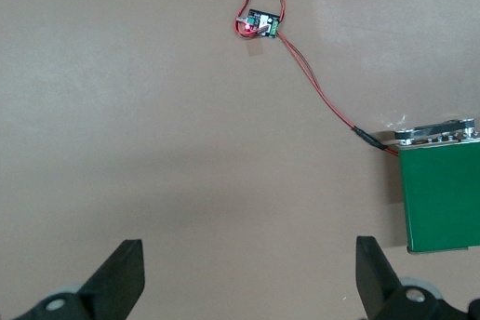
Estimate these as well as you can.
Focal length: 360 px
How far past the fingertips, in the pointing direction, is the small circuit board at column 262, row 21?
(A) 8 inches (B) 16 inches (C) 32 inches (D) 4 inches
B
